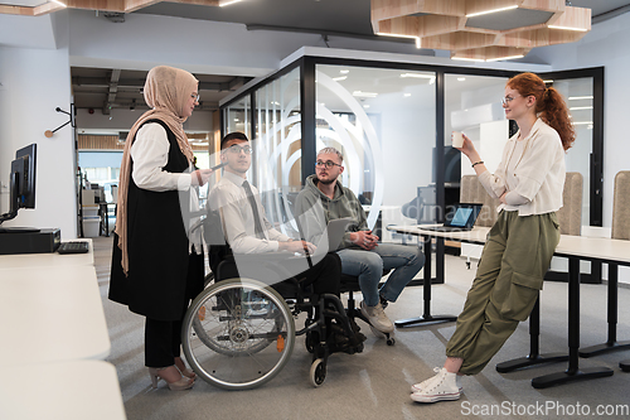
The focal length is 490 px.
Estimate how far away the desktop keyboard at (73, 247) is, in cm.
236.9
